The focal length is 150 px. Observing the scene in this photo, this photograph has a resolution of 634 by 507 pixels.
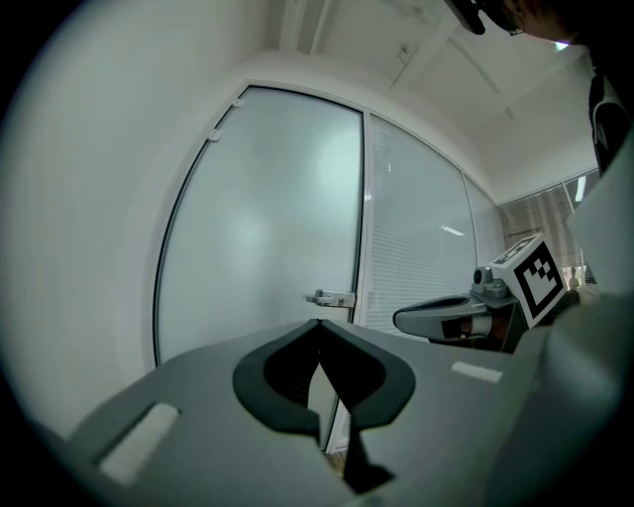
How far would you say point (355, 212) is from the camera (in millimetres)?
717

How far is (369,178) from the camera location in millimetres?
746

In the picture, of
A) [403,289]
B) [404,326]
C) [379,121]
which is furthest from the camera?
[379,121]

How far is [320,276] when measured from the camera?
632mm

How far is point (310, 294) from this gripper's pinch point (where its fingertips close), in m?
0.52

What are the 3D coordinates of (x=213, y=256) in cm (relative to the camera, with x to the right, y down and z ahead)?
(-42.4, 2.3, 53.3)

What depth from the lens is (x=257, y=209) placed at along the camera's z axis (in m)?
0.60

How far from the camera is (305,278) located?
0.62 meters

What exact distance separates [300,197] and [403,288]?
2.293ft

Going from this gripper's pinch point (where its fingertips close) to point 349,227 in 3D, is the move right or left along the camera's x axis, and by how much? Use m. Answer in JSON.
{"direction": "right", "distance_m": 0.139}

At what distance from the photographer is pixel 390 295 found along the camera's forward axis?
0.69 metres

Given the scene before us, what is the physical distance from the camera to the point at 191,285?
19.33 inches

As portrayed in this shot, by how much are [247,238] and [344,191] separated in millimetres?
511

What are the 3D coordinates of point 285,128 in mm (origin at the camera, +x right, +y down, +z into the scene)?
(-185, -701, 698)

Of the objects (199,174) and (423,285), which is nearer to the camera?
(199,174)

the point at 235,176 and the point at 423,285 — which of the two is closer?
the point at 235,176

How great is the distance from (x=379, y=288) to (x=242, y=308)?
24.41 inches

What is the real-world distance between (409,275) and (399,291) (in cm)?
11.1

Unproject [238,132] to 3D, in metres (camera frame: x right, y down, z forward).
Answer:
(-0.435, -0.649, 0.626)

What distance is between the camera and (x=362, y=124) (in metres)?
0.84

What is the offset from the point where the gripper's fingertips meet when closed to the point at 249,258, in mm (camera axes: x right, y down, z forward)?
(-287, -23, 461)

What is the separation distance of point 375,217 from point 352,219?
133 mm

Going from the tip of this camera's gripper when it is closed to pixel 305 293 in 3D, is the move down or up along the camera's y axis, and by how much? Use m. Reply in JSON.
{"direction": "down", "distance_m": 0.123}

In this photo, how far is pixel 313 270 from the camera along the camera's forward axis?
2.064ft

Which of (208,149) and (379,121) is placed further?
(379,121)

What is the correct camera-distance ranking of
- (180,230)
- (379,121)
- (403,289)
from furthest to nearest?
(379,121)
(403,289)
(180,230)

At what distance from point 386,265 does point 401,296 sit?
191 millimetres
